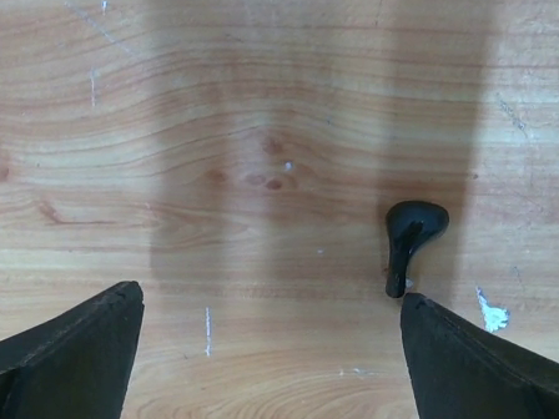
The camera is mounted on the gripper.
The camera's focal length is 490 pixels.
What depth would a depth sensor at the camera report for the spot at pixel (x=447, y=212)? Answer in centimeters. 13.6 cm.
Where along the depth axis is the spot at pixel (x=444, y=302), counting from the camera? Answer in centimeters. 14.9 cm.
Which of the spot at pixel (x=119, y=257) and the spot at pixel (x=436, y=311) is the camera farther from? The spot at pixel (x=119, y=257).
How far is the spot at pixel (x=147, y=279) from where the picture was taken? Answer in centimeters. 16.4 cm.
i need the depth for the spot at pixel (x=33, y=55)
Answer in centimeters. 13.6 cm.
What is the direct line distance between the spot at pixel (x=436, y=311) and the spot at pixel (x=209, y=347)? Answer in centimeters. 8.6 cm.
